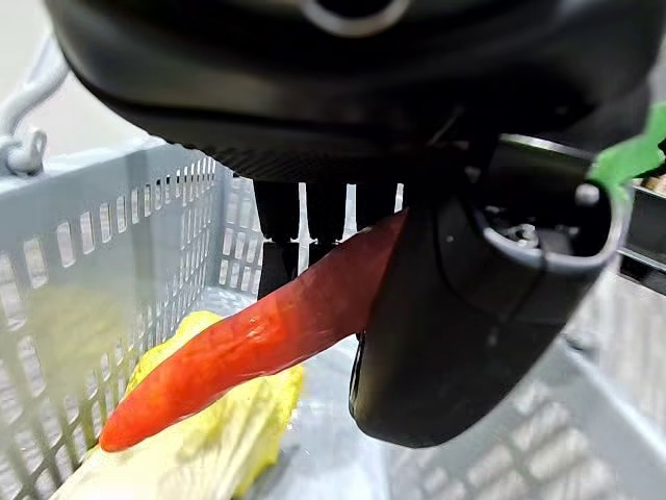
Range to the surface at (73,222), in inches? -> 5.7in.
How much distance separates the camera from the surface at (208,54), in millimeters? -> 48mm.
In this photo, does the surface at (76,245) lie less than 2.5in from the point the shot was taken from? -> No.
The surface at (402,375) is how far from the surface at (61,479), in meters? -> 0.201m.
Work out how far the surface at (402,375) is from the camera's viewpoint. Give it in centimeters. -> 8.1cm.
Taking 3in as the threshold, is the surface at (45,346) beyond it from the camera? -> Yes.
